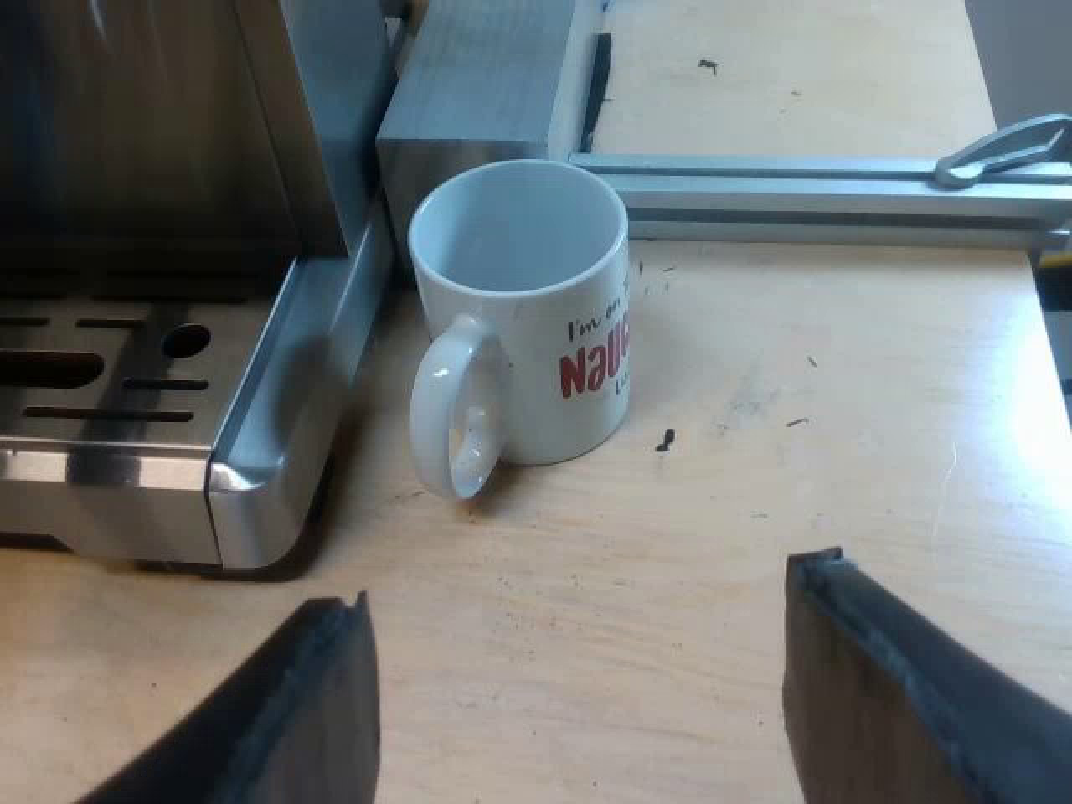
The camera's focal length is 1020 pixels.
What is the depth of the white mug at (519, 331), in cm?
40.5
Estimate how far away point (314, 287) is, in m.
0.424
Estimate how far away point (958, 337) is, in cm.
45.5
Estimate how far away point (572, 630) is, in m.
0.370
